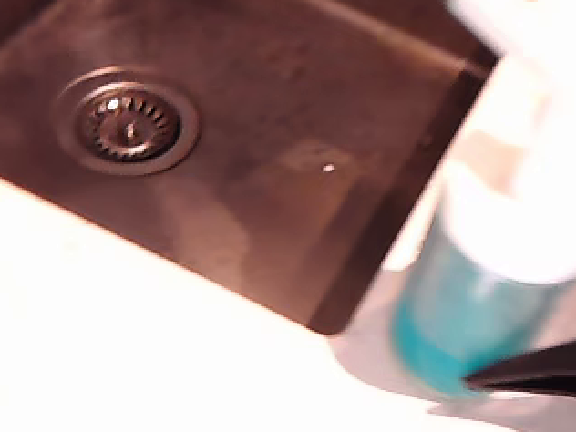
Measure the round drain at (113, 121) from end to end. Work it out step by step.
Actual size ≈ 10.4 cm
Opposite edges: (55, 121), (197, 121)
Size in the image = 197 - 55 = 142 px
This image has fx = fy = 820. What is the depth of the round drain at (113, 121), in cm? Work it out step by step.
Depth = focal length × actual size / size in the image = 820 × 10.4 / 142 = 60.1 cm
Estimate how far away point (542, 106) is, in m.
0.242
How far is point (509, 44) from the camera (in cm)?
24.6
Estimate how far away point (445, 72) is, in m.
0.722
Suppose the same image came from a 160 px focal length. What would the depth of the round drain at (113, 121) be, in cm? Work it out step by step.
Depth = focal length × actual size / size in the image = 160 × 10.4 / 142 = 11.7 cm
